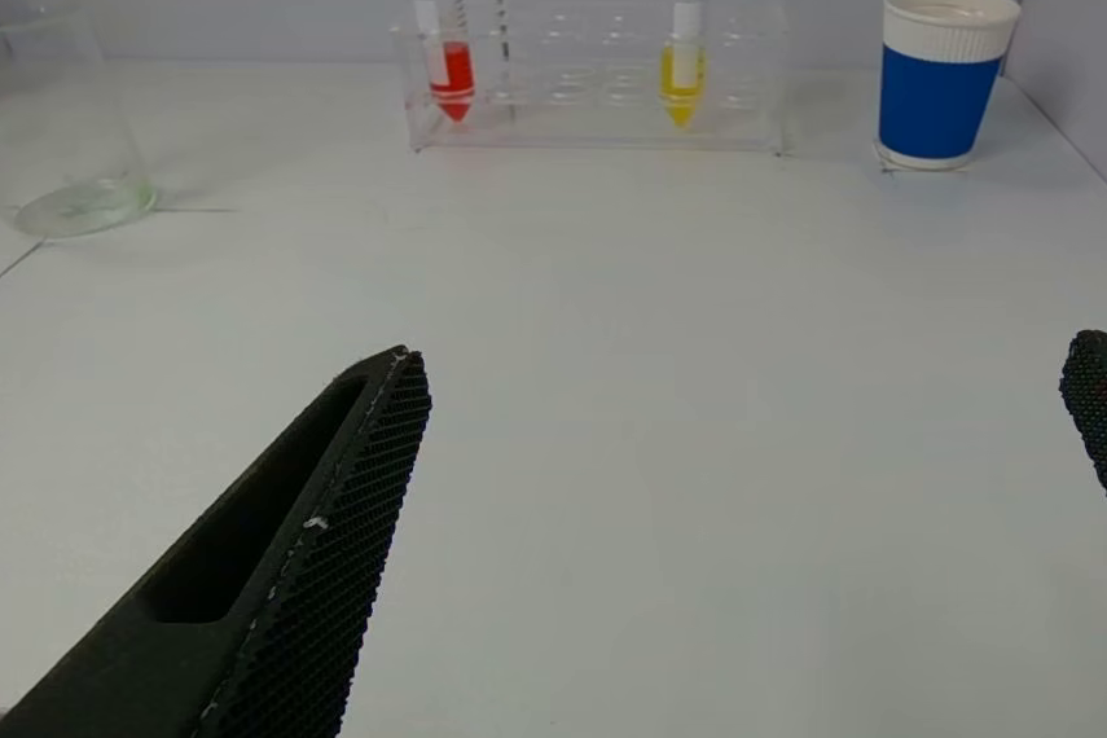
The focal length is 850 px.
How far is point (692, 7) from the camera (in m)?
0.49
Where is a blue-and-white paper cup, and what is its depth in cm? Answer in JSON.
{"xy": [948, 25], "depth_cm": 45.6}
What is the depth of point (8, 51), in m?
0.38
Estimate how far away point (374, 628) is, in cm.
25.1
